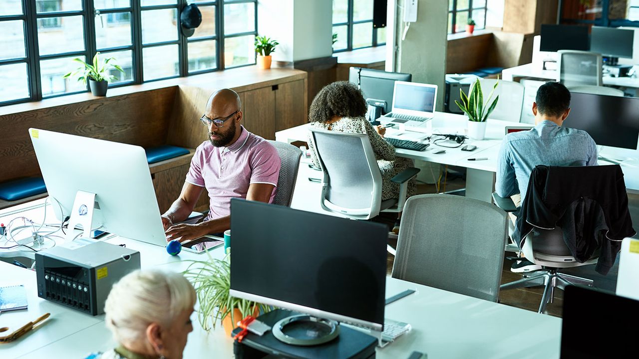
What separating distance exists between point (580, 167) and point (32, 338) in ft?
8.47

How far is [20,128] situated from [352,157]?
2459 mm

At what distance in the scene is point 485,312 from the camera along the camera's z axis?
2.38 meters

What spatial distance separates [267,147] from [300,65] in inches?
158

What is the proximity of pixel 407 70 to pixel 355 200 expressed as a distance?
7.67 feet

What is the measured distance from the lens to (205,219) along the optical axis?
11.6 feet

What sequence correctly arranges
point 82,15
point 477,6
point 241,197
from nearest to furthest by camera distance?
1. point 241,197
2. point 82,15
3. point 477,6

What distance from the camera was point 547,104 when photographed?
3.75 meters

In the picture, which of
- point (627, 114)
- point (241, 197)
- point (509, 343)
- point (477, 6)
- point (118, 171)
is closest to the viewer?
point (509, 343)

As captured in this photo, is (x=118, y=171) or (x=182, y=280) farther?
(x=118, y=171)

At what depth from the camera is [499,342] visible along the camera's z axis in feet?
7.12

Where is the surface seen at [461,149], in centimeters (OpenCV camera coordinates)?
(98, -21, 470)

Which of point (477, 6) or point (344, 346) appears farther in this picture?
point (477, 6)

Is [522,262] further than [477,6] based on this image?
No

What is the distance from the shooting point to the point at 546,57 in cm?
771

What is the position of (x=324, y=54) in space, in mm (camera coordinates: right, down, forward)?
(53, -1393, 7574)

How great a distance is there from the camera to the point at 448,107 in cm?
825

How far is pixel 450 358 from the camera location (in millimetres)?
2084

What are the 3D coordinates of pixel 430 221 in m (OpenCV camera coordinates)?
(0.46, 0.17, 2.84)

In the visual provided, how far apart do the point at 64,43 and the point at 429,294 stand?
413 centimetres

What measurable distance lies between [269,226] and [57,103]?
369 cm

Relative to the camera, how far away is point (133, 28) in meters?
5.98

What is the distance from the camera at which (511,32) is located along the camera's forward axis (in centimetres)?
1067
